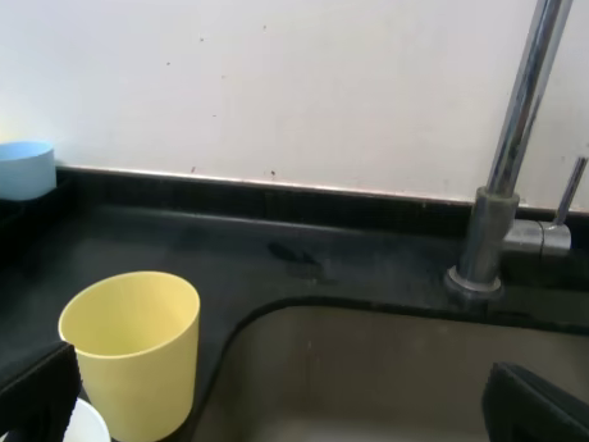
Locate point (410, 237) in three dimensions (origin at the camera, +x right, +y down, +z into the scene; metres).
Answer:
(0.136, 0.020, 0.499)

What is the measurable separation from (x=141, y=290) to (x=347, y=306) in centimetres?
19.4

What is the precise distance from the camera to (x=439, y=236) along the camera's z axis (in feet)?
1.632

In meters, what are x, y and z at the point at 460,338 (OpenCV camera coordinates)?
(0.151, 0.108, 0.385)

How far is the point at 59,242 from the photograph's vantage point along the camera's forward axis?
46.0cm

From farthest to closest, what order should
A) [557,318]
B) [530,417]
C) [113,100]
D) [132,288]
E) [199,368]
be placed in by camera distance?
[113,100] → [557,318] → [199,368] → [132,288] → [530,417]

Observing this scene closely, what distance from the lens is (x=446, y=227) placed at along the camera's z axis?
0.493m

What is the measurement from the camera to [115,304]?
0.858 feet

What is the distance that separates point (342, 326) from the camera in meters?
0.393

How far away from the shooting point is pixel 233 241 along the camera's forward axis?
480mm

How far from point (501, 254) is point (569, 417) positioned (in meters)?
0.353

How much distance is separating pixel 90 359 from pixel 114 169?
0.363 metres

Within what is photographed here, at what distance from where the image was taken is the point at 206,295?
0.388m

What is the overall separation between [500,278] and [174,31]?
427 millimetres

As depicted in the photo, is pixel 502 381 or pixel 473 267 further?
pixel 473 267

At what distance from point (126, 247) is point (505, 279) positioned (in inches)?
15.80

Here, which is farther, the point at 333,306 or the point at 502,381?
the point at 333,306

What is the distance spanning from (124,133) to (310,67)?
0.239 m

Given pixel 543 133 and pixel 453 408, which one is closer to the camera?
pixel 453 408

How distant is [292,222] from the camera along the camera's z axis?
51.5 centimetres

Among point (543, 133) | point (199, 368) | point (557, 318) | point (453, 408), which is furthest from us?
point (543, 133)

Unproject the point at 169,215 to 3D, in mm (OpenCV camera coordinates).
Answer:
(-159, -6, 527)

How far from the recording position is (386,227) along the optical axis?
0.502 metres
